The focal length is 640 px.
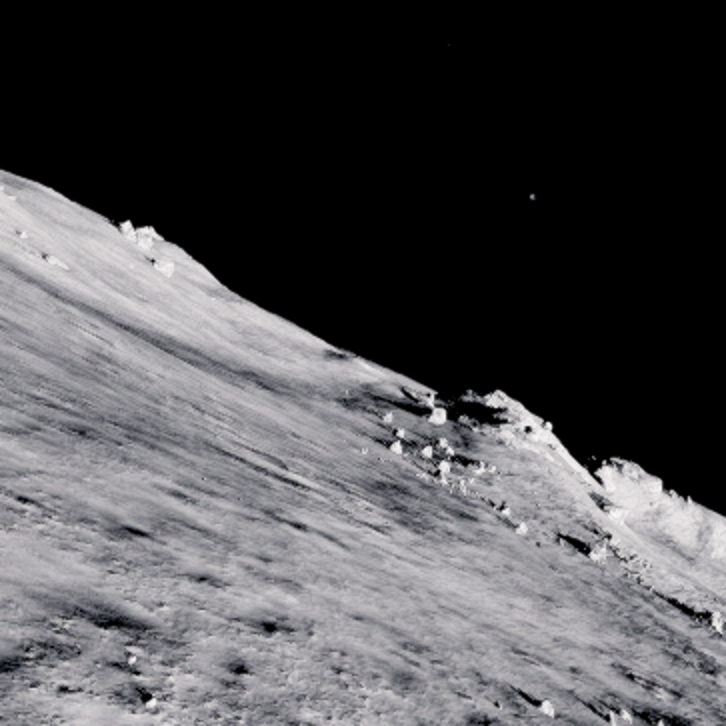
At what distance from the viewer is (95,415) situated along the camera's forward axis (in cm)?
1413

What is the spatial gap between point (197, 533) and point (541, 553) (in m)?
34.9

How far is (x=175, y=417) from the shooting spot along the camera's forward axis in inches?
756

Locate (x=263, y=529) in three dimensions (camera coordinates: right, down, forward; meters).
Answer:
(-1.76, 3.11, 12.85)

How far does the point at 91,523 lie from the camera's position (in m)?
8.58

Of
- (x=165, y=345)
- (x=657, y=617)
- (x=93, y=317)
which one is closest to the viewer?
(x=93, y=317)

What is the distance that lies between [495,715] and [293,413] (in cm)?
3996

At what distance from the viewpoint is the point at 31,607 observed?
6.06 metres

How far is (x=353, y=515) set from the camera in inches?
776

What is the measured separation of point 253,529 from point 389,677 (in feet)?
14.2

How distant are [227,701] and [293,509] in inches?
386

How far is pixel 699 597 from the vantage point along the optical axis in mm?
67480

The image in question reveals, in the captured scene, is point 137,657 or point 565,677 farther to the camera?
point 565,677

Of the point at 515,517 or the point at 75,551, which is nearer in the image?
the point at 75,551

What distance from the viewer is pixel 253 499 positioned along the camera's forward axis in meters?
14.9

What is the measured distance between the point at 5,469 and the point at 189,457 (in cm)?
665

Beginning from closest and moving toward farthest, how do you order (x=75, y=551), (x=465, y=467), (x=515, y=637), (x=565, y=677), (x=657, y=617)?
(x=75, y=551), (x=565, y=677), (x=515, y=637), (x=657, y=617), (x=465, y=467)

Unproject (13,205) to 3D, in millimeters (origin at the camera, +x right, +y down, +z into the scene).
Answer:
(-33838, -15909, 68685)

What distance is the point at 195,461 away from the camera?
1525cm

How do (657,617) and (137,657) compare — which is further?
(657,617)

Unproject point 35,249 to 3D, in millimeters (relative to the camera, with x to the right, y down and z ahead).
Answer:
(-28945, -10559, 62782)

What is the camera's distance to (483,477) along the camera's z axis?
74821mm

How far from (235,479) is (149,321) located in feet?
178
